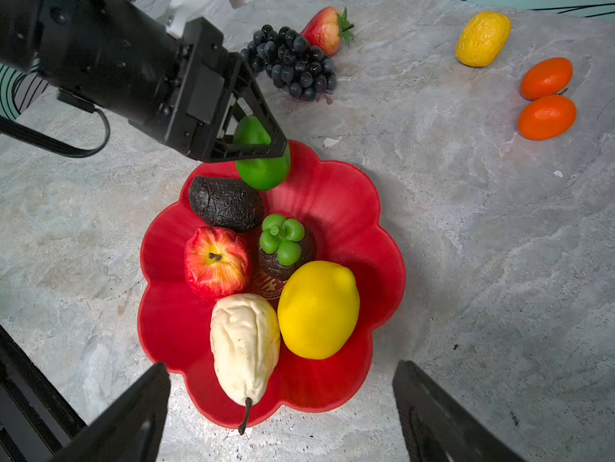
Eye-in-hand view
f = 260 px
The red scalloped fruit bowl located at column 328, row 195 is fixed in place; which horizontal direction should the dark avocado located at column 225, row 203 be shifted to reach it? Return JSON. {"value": "right"}
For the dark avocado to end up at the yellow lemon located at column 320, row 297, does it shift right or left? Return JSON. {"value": "right"}
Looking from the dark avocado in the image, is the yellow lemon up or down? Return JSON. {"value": "down"}
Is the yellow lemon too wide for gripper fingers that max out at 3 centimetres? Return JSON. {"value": true}
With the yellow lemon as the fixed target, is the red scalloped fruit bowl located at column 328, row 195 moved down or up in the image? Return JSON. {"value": "down"}
